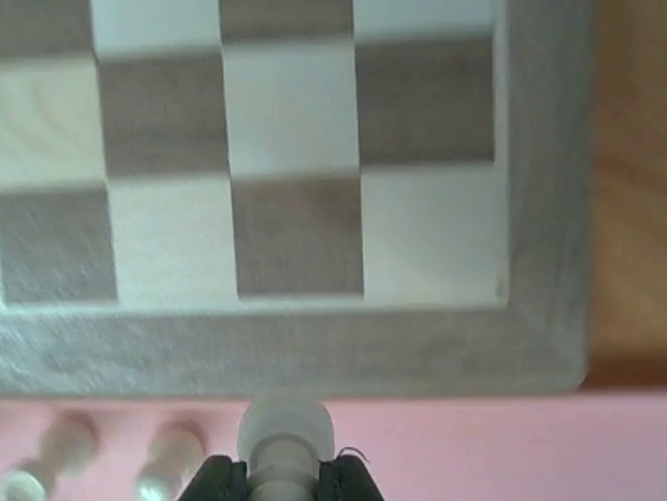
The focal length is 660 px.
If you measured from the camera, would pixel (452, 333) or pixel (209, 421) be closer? pixel (452, 333)
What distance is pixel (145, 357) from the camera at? about 0.163 metres
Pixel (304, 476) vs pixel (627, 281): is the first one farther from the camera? no
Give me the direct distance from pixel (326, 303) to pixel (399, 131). about 0.044 metres
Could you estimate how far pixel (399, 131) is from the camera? about 0.153 metres
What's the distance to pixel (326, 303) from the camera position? about 0.160 metres
